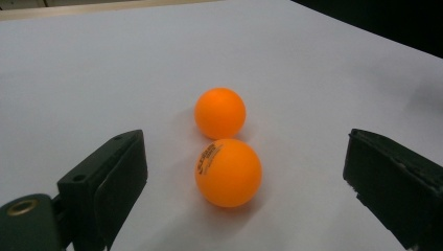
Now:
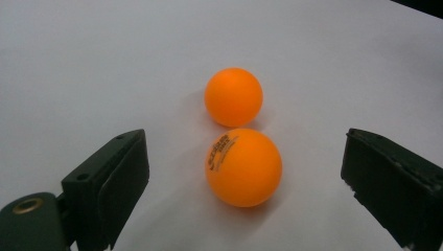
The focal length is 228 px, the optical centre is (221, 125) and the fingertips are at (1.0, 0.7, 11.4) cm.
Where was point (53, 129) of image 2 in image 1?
[54, 142]
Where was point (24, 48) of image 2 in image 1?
[26, 72]
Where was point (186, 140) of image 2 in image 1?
[178, 151]
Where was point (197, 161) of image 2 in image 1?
[188, 169]
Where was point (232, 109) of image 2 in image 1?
[219, 123]
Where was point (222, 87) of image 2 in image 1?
[209, 104]
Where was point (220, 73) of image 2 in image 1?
[209, 92]
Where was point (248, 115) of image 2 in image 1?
[233, 128]
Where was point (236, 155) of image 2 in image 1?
[221, 160]
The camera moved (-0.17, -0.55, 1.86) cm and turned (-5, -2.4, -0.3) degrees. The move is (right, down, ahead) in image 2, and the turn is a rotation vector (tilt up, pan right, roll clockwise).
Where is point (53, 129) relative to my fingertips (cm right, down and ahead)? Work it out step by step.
Match in image 1: (54, 142)
Lens distortion: small
Corrected for the turn = (54, 142) rotated by (5, 2.4, 0.3) degrees = (69, 121)
Shift in x = 69 − 53 = 16 px
Pixels from centre = 69 − 221 = -152 px
Depth = (focal length × move right − pixels from centre × move ahead) / shift = (228 × (-0.17) − (-152) × 1.86) / 16 = (-38.76 − (-282.72)) / 16 = 243.96 / 16 = 15.2 cm
Right of the camera = (x − centre x) × depth / focal length = (53 − 221) × 15.2 / 228 = -11.2 cm
Down from the camera = (y − centre y) × depth / focal length = (129 − 125) × 15.2 / 228 = 0.3 cm
From the fingertips = (right, down, depth) − fingertips = (-11.2, 0.3, 15.2) − (1.0, 0.7, 11.4) = (-12.2, -0.4, 3.8) cm
Is that point where the fingertips would close? no
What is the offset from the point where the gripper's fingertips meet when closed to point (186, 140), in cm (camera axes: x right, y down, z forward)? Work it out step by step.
Match in image 1: (178, 151)
Lens distortion: small
Corrected for the turn = (178, 151) rotated by (5, 2.4, 0.3) degrees = (188, 131)
Shift in y = 131 − 140 = -9 px, too small to triangulate
Estimated depth ≈ 15.1 cm
Right of the camera = (x − centre x) × depth / focal length = (186 − 221) × 15.1 / 228 = -2.3 cm
Down from the camera = (y − centre y) × depth / focal length = (140 − 125) × 15.1 / 228 = 1.0 cm
From the fingertips = (right, down, depth) − fingertips = (-2.3, 1.0, 15.1) − (1.0, 0.7, 11.4) = (-3.3, 0.3, 3.7) cm
Is that point where the fingertips would close? no
